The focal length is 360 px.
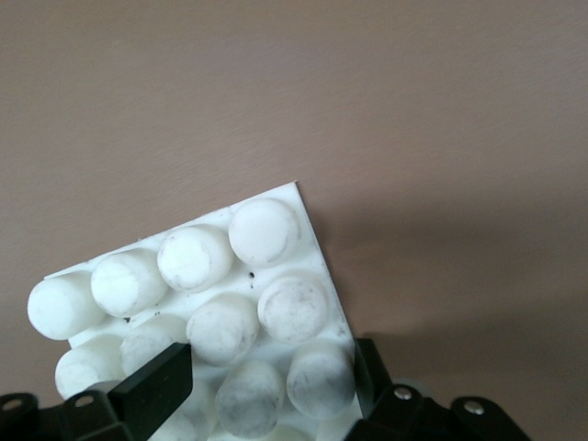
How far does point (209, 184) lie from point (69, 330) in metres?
0.09

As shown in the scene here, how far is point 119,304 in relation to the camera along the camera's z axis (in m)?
0.15

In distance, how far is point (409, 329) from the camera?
0.497 feet

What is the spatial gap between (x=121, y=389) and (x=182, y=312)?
0.05 metres

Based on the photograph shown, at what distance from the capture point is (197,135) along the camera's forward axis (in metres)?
0.16

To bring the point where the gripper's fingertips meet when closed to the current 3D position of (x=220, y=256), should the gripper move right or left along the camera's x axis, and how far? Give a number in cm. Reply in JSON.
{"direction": "left", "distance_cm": 2.1}

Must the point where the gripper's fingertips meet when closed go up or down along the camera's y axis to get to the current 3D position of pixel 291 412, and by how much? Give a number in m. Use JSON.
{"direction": "down", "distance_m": 0.024}

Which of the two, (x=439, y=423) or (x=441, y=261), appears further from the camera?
(x=441, y=261)

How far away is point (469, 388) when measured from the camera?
150 millimetres

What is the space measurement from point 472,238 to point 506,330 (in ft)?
0.13

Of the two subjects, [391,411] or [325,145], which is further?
[325,145]

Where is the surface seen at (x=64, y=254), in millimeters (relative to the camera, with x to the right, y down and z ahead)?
(-112, 16, 171)

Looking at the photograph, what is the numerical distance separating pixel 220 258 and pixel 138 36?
0.11 m

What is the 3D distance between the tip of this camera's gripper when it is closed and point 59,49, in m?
0.17

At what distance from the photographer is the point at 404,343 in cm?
15.2

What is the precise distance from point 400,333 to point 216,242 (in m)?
0.09

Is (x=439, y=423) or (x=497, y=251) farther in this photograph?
(x=497, y=251)

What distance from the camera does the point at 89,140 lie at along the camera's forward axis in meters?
0.17

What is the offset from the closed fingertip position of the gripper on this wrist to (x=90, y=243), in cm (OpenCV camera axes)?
(-8.7, -4.9, 0.5)

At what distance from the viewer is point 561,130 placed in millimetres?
139

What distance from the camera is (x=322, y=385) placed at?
0.454ft

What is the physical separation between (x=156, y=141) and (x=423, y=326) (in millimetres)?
143

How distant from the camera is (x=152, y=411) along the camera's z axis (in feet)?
0.38

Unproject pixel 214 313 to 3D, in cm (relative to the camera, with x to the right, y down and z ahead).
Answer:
(-3.4, 3.8, 14.6)

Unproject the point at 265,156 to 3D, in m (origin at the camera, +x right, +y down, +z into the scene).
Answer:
(-0.014, -0.028, 0.155)
